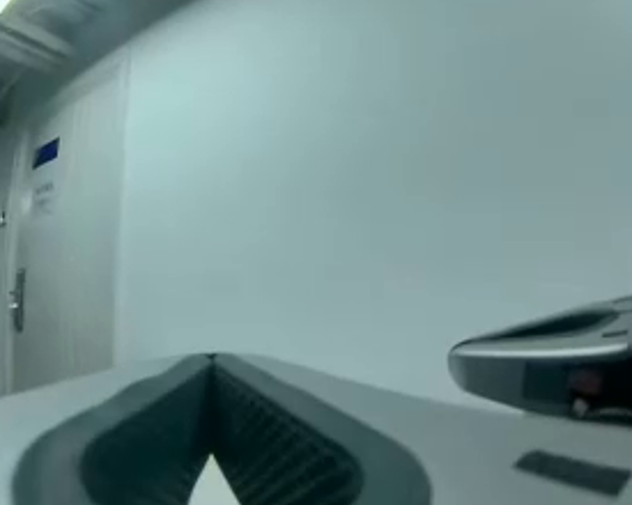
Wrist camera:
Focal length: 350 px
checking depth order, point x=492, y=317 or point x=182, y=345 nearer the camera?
Point x=492, y=317.

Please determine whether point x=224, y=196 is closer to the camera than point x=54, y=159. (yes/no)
yes

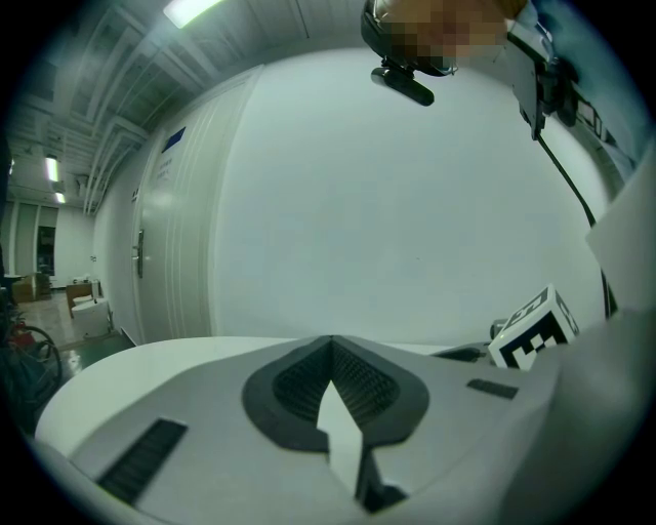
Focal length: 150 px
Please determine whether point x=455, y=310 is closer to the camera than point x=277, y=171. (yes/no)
yes

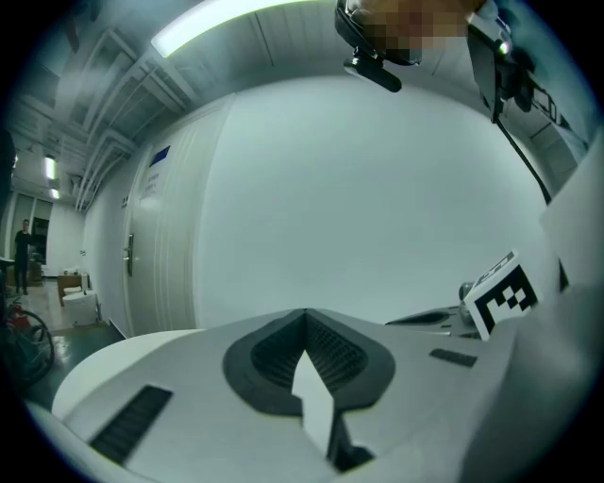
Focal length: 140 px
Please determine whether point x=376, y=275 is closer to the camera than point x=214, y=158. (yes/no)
yes

